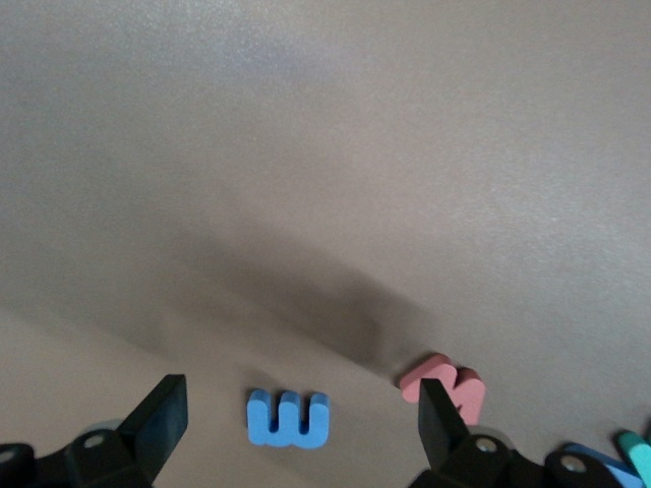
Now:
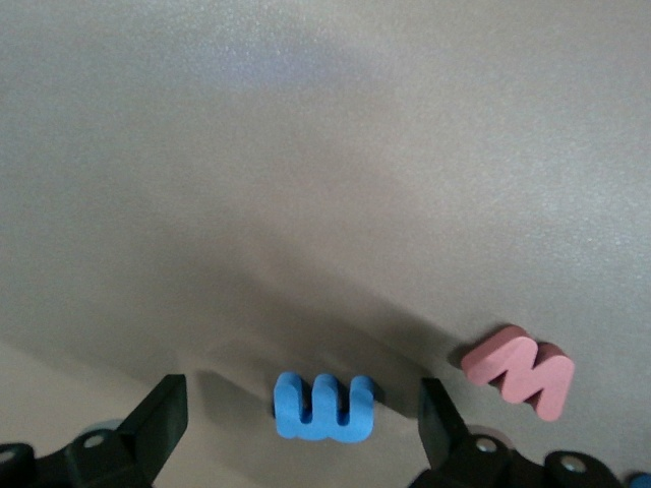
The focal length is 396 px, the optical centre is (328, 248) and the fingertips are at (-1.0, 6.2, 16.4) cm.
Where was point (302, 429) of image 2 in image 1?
[270, 437]
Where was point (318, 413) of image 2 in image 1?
[284, 423]
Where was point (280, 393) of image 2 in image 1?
[252, 407]
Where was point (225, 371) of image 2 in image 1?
[208, 374]
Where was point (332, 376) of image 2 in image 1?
[296, 392]
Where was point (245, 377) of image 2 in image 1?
[224, 382]
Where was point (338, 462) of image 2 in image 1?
[300, 465]
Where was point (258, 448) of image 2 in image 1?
[233, 452]
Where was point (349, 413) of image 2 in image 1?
[309, 423]
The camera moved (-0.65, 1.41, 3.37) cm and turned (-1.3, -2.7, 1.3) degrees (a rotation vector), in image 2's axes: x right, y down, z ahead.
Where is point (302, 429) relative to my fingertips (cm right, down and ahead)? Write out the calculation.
Match in image 1: (270, 437)
Lens distortion: small
Without the rotation = (270, 437) rotated by (1.3, 2.7, -1.3) degrees = (294, 426)
Parallax in x = 294 − 302 = -8 px, too small to triangulate
Estimated depth ≈ 14.7 cm
Right of the camera = (x − centre x) × depth ÷ focal length = (302 − 328) × 14.7 ÷ 396 = -1.0 cm
Down from the camera = (y − centre y) × depth ÷ focal length = (429 − 248) × 14.7 ÷ 396 = 6.7 cm
From the fingertips = (right, down, depth) − fingertips = (-1.0, 6.7, 14.7) − (-1.0, 6.2, 16.4) = (0.0, 0.5, -1.7) cm
Between the fingers? yes
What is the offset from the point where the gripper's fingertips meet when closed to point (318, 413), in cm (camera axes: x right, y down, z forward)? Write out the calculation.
Match in image 1: (284, 423)
Lens distortion: small, but there's too little parallax to triangulate reliably
Estimated depth ≈ 14.5 cm
Right of the camera = (x − centre x) × depth ÷ focal length = (318 − 328) × 14.5 ÷ 396 = -0.4 cm
Down from the camera = (y − centre y) × depth ÷ focal length = (413 − 248) × 14.5 ÷ 396 = 6.0 cm
From the fingertips = (right, down, depth) − fingertips = (-0.4, 6.0, 14.5) − (-1.0, 6.2, 16.4) = (0.6, -0.2, -1.9) cm
Between the fingers? yes
